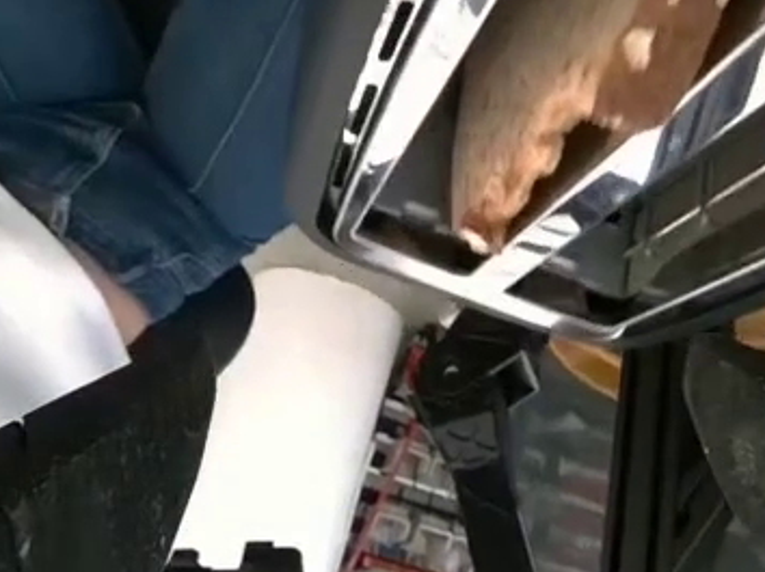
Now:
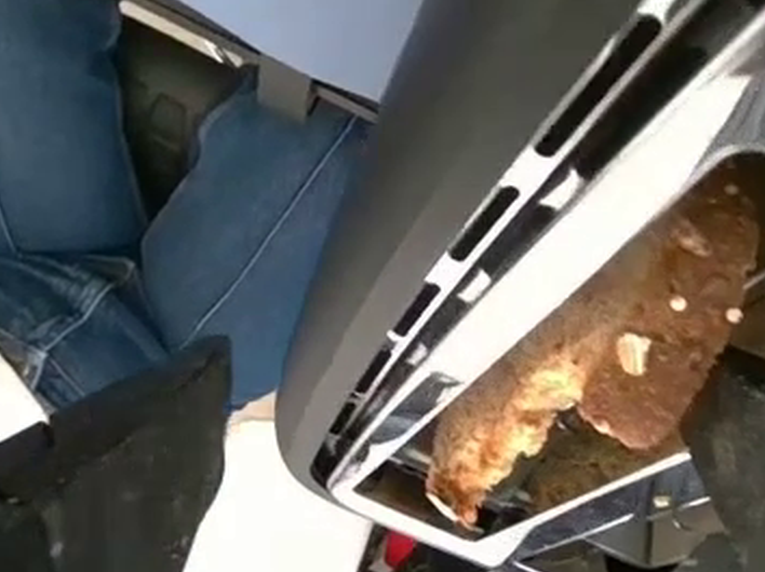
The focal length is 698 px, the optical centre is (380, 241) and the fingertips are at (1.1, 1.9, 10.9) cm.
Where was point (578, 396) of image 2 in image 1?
[590, 104]
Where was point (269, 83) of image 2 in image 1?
out of view
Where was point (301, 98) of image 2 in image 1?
out of view
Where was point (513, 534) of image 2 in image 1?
[524, 239]
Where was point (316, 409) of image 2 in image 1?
[312, 155]
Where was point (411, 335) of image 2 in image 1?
[393, 59]
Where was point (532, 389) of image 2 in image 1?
[545, 113]
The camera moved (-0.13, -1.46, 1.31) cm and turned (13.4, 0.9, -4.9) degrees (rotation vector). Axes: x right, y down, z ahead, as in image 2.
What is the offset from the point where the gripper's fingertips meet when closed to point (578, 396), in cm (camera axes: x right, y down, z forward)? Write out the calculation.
In image 1: (590, 104)
Lens distortion: small
Corrected for the turn = (590, 104) rotated by (-13.4, -0.9, 4.9) degrees = (579, 287)
Shift in y = 287 - 396 = -109 px
Pixels from centre = 287 - 241 = 46 px
Depth = (focal length * move down - pixels from centre * move ahead) / shift = (698 * (-1.46) - 46 * 1.31) / (-109) = (-1019.08 - 60.26) / (-109) = -1079.34 / (-109) = 9.9 cm
Right of the camera = (x - centre x) * depth / focal length = (578 - 380) * 9.9 / 698 = 2.8 cm
Down from the camera = (y - centre y) * depth / focal length = (396 - 241) * 9.9 / 698 = 2.2 cm
From the fingertips = (right, down, depth) - fingertips = (2.8, 2.2, 9.9) - (1.1, 1.9, 10.9) = (1.7, 0.3, -1.0) cm
Would the fingertips close on that exact spot? yes
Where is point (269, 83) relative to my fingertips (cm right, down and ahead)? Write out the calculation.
In image 1: out of view, so can't triangulate
Estimated depth: about 32.3 cm
Right of the camera = (x - centre x) * depth / focal length = (269 - 380) * 32.3 / 698 = -5.1 cm
Down from the camera = (y - centre y) * depth / focal length = (83 - 241) * 32.3 / 698 = -7.3 cm
From the fingertips = (right, down, depth) - fingertips = (-5.1, -7.3, 32.3) - (1.1, 1.9, 10.9) = (-6.2, -9.2, 21.4) cm
Would the fingertips close on that exact spot? no
